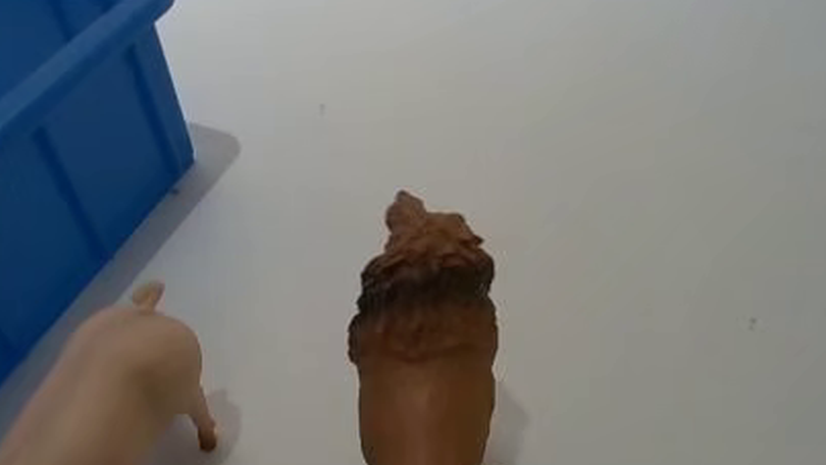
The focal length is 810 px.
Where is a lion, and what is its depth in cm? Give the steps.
Position in the image: (423, 331)
Edges: (359, 432), (488, 432)
Apparent span = 488 - 359 = 129 px
True span: about 2.7 cm
Depth = focal length * true span / apparent span = 810 * 2.7 / 129 = 17.0 cm
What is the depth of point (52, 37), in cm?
30.2
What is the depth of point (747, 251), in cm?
25.5
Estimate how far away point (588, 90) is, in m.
0.322
